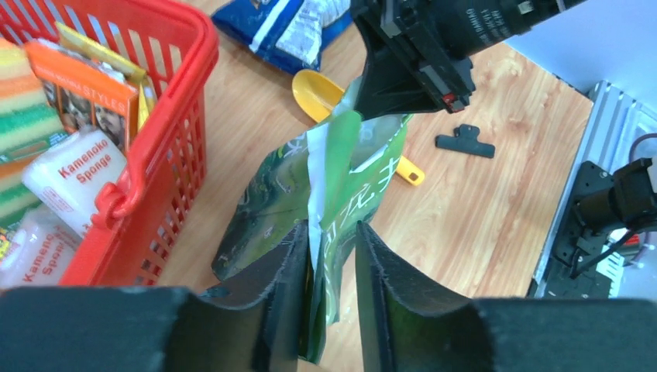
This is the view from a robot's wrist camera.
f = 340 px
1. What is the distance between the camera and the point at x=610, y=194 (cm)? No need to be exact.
Depth: 48 cm.
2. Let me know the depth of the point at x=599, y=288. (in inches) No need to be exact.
I'd estimate 20 in.
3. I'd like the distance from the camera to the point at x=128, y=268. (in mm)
Somewhere near 261 mm.
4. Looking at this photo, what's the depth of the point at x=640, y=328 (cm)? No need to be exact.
About 3 cm.
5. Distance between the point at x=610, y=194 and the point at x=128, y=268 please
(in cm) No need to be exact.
Roughly 61 cm in a straight line.
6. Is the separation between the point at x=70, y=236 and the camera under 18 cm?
No.
